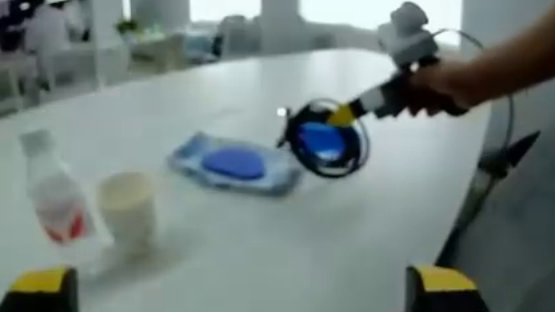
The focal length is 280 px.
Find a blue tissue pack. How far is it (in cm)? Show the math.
Pixel: (222, 163)
Edge pixels: (172, 152), (297, 178)
Span in the image = sqrt((297 - 172)**2 + (178 - 152)**2) = 128 px
Physical span ~ 21.7 cm
Distance = focal length * physical span / span in the image = 280 * 21.7 / 128 = 47.5 cm
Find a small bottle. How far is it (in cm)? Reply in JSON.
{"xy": [56, 194], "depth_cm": 21.9}
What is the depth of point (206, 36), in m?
2.96
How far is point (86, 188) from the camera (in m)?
0.43
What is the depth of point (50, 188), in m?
0.21
